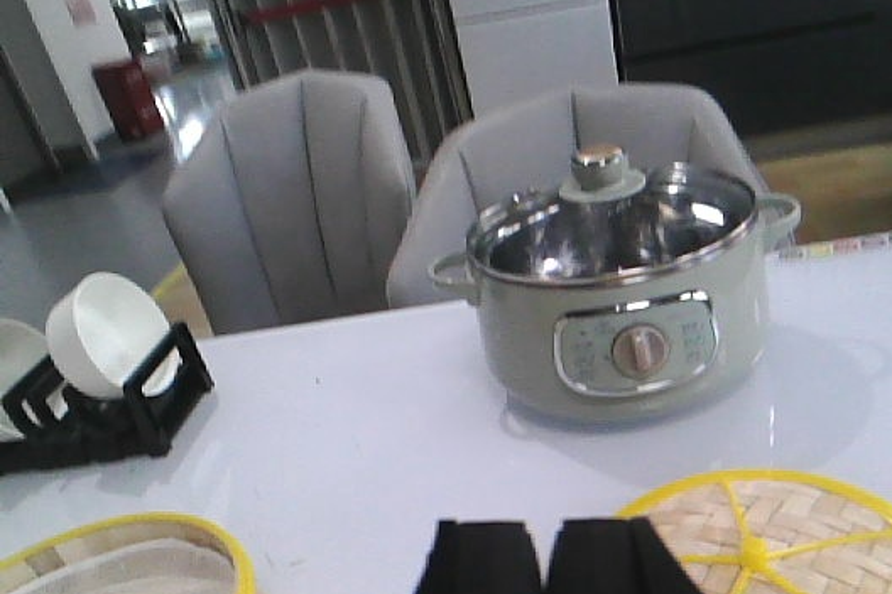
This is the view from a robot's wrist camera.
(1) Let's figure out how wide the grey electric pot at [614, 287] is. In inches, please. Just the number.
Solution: 9.7
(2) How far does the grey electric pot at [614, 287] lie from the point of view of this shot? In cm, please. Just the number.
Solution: 58.4
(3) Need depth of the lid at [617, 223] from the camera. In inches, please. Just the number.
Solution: 25.6
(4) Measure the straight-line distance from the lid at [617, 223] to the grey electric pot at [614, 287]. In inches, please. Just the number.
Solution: 3.4
